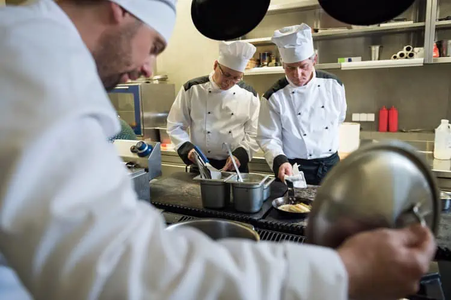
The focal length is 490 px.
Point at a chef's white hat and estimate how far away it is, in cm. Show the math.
Position in the image: (294, 42)
Endpoints: (272, 36), (314, 48)
Size in pixels = √((314 - 272)² + (48 - 36)²) = 44 px
Actual size ≈ 22.7 cm
Distance = focal length · actual size / size in pixels = 490 · 22.7 / 44 = 252.8 cm
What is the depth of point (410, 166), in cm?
123.4
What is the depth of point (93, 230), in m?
1.04
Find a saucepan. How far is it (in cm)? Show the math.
Position in the image: (220, 228)
Endpoints: (169, 225), (258, 234)
Size in pixels = √((258 - 169)² + (234 - 225)²) = 89 px
Actual size ≈ 30.4 cm
Distance = focal length · actual size / size in pixels = 490 · 30.4 / 89 = 167.4 cm
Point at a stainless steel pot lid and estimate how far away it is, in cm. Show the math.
Position in the image: (373, 194)
Endpoints: (308, 219), (431, 173)
Size in pixels = √((431 - 308)² + (219 - 173)²) = 131 px
Actual size ≈ 32.5 cm
Distance = focal length · actual size / size in pixels = 490 · 32.5 / 131 = 121.6 cm
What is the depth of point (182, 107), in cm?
313.7
